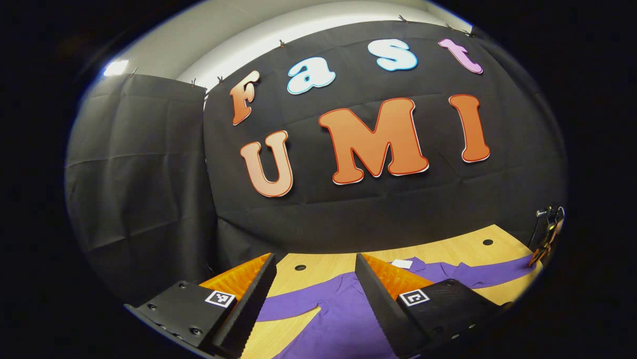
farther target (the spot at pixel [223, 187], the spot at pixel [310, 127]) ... the spot at pixel [223, 187]
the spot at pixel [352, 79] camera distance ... 592 mm
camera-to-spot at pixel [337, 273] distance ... 611 mm
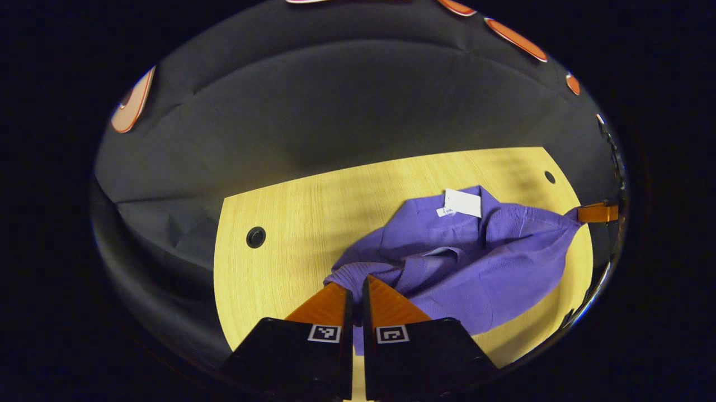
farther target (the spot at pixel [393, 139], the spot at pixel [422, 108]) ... the spot at pixel [393, 139]
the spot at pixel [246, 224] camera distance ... 396 mm
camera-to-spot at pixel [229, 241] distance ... 375 mm
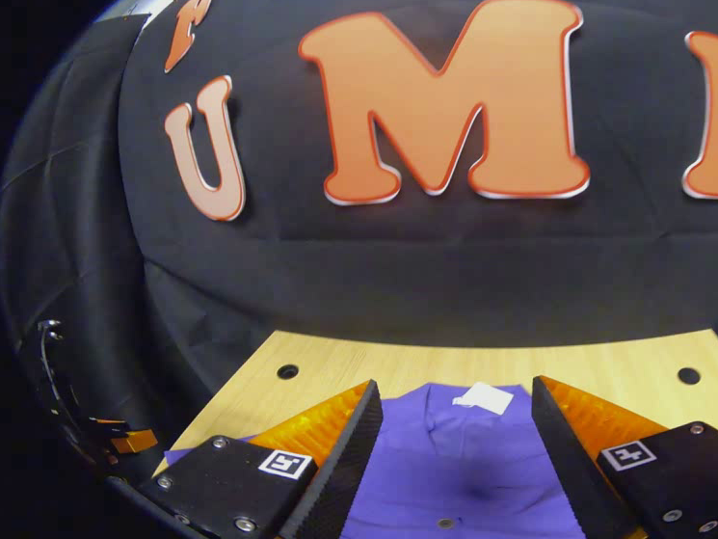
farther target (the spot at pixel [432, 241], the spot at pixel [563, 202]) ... the spot at pixel [432, 241]
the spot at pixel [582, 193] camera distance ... 304 mm
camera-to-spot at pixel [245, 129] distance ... 436 mm
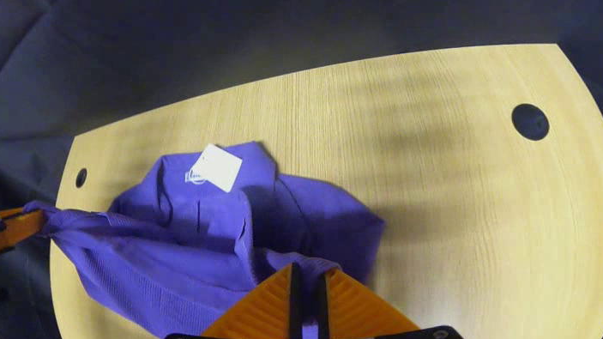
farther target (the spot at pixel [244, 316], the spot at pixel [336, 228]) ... the spot at pixel [336, 228]
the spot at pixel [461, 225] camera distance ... 243 mm
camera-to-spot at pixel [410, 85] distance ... 327 mm
